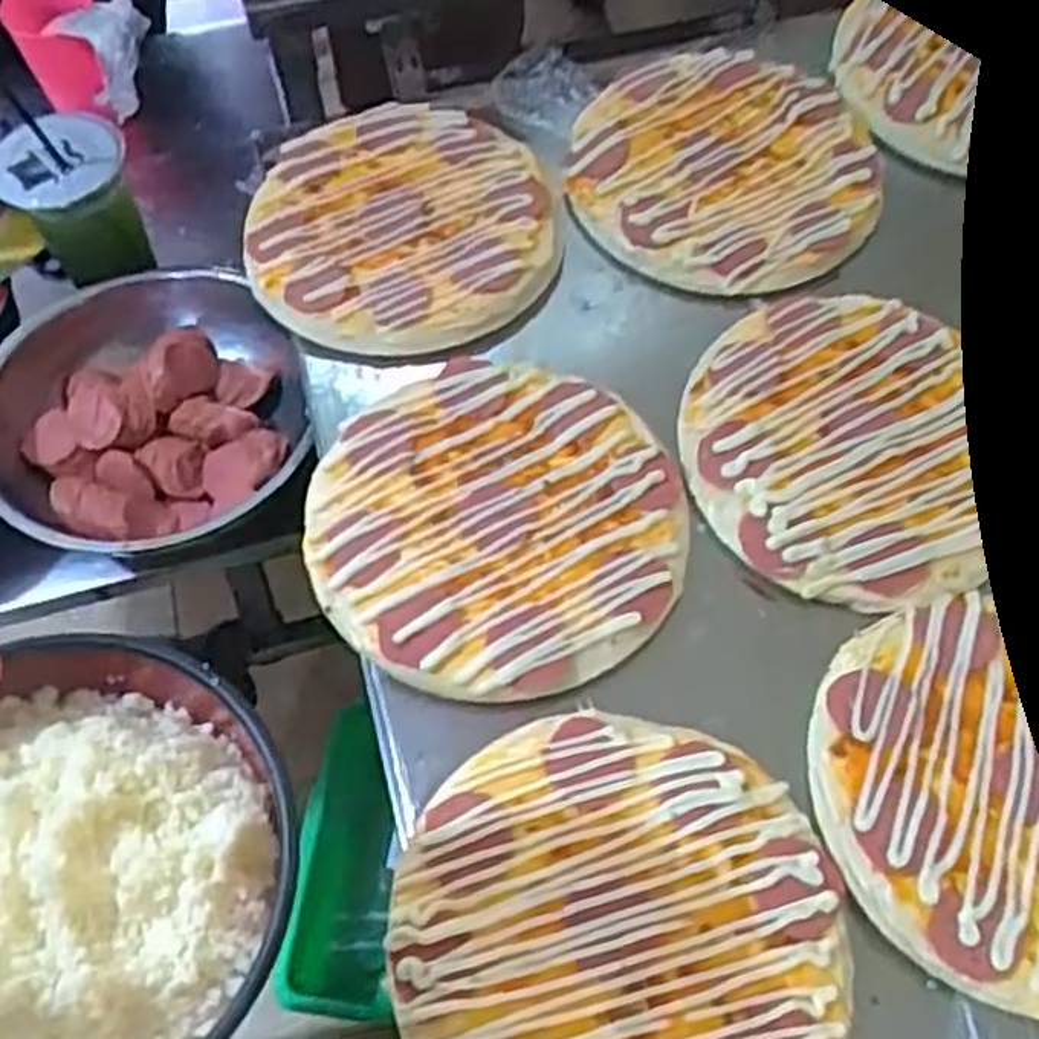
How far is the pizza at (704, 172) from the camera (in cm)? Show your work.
Edge pixels: (563, 176), (883, 176)
Physical size ≈ 20.4 cm
Size in pixels = 883 - 563 = 320 px
Focal length ≈ 1070 px
Distance from the camera = focal length × physical size / size in pixels = 1070 × 20.4 / 320 = 68.2 cm
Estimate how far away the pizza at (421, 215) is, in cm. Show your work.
Edge pixels: (242, 237), (561, 237)
Physical size ≈ 19.9 cm
Size in pixels = 561 - 242 = 319 px
Distance from the camera = focal length × physical size / size in pixels = 1070 × 19.9 / 319 = 66.7 cm
